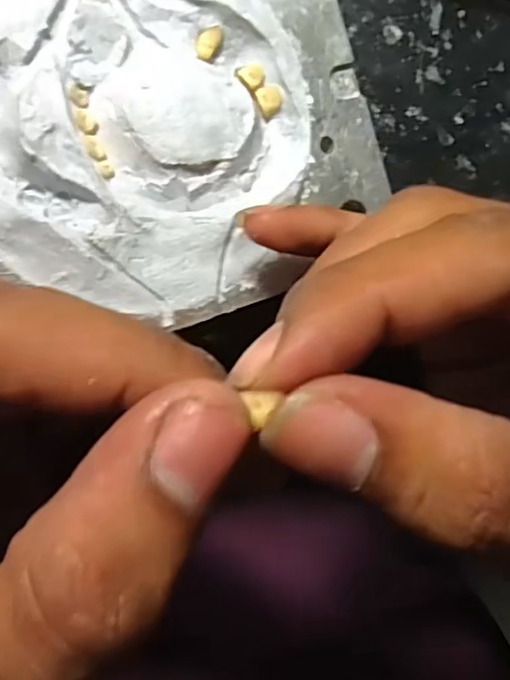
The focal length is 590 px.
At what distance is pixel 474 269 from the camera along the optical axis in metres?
0.091

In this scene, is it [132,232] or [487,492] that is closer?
[487,492]

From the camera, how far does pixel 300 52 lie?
16.5 centimetres

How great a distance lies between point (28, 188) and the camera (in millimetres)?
151

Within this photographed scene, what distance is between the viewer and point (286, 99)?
16.8 centimetres

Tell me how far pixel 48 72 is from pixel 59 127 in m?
0.015

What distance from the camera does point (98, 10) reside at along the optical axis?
0.146 meters

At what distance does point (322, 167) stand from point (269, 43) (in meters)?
0.038

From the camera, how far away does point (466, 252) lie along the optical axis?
0.300ft

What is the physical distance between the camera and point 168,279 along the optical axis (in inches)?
6.26

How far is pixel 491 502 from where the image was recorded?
0.083 m

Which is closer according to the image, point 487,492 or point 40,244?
point 487,492

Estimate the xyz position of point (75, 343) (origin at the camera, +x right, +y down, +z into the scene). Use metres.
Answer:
(-0.026, 0.000, 0.086)

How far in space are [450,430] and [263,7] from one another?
0.134 meters

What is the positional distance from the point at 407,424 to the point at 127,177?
106 millimetres

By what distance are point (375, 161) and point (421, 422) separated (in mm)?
113

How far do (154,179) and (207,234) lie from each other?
0.067ft

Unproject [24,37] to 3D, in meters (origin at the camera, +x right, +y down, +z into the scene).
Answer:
(-0.057, -0.075, 0.141)

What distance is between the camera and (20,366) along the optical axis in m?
0.083

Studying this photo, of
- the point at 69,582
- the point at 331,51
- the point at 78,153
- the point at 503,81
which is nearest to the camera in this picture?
the point at 69,582

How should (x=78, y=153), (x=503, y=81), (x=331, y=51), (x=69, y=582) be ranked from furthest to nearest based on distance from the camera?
(x=503, y=81)
(x=331, y=51)
(x=78, y=153)
(x=69, y=582)

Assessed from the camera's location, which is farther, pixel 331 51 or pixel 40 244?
pixel 331 51

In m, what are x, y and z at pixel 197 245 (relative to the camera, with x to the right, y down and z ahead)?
(-0.016, -0.026, 0.160)
